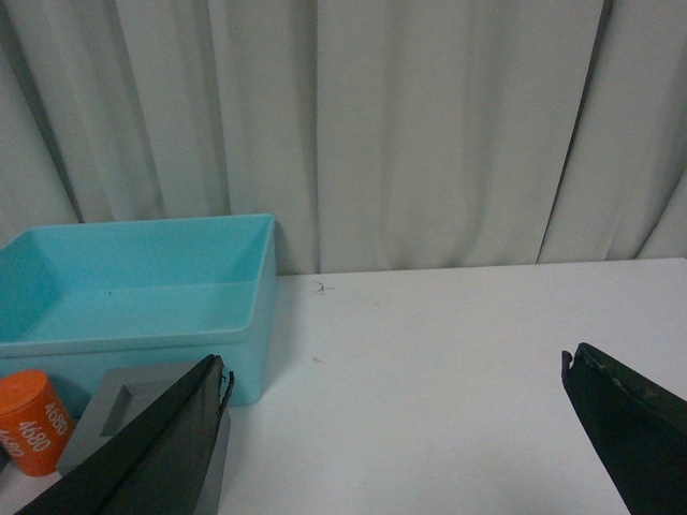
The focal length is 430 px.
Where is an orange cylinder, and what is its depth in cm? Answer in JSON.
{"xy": [32, 420], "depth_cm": 33.1}
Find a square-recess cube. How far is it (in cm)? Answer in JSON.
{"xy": [130, 402], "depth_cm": 33.8}
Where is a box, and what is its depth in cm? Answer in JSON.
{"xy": [141, 283], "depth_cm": 59.1}
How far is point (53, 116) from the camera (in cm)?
50.1
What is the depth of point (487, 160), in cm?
53.0
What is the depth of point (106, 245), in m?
0.558
